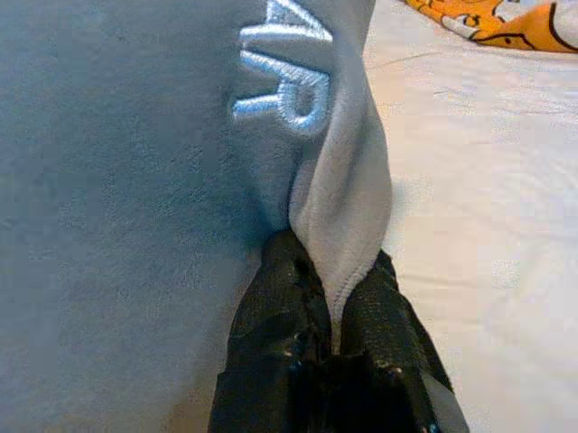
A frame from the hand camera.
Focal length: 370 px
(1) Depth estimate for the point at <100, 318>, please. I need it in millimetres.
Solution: Around 90 mm.
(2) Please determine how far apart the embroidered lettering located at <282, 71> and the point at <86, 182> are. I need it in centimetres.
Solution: They're about 5.0 cm apart.
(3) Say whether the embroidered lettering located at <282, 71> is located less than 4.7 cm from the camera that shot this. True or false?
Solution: False.
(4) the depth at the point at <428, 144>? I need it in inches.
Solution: Roughly 15.8 in from the viewpoint.
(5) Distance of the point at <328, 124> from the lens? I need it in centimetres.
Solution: The camera is 8.0 cm from the point at <328, 124>.
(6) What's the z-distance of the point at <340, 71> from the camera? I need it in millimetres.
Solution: Roughly 80 mm from the viewpoint.
